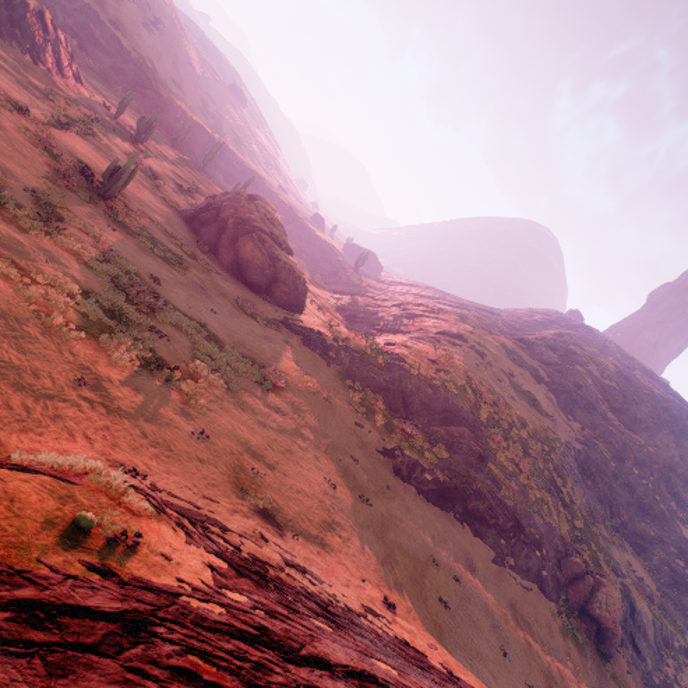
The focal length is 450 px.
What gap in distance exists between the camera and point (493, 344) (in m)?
48.9

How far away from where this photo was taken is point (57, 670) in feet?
9.54

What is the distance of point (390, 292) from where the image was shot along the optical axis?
68.3 m

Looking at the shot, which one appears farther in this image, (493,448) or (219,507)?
(493,448)

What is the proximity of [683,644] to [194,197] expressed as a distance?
185 feet

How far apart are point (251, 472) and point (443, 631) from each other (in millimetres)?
8849

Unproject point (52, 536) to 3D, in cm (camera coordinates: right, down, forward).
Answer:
(-339, 226, 516)

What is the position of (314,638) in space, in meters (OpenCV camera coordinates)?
(-0.38, 3.90, 5.66)

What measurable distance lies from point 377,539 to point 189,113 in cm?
6967

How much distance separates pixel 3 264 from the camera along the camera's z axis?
13.1 m

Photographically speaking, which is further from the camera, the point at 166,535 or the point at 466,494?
the point at 466,494

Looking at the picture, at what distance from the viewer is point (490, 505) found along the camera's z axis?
25926 millimetres

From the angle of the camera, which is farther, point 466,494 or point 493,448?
point 493,448

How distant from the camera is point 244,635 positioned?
4628 mm

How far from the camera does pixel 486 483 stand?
88.8 ft

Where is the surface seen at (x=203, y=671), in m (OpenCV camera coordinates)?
(-1.14, 2.66, 3.47)

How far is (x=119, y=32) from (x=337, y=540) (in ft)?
238

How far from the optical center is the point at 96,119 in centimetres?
3693

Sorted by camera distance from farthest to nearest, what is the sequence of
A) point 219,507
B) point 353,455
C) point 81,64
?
point 81,64
point 353,455
point 219,507

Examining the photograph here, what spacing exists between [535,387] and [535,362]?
6.90 meters

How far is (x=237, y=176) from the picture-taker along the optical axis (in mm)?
73195

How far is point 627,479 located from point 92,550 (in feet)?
171

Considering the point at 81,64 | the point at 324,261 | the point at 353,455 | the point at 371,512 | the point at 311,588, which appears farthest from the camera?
the point at 324,261
